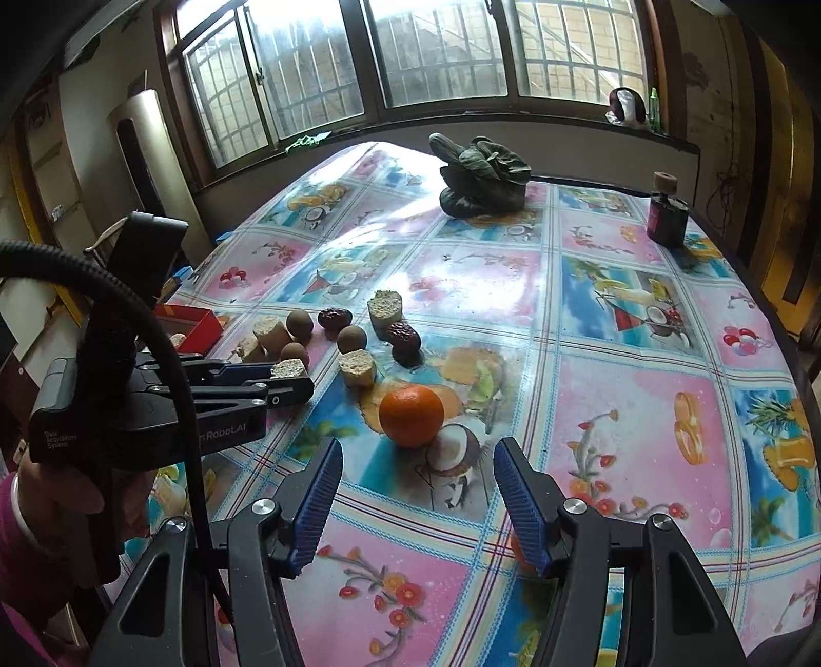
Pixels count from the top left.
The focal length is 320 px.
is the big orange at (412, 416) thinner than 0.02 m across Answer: No.
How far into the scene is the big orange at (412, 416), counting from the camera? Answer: Approx. 0.159 m.
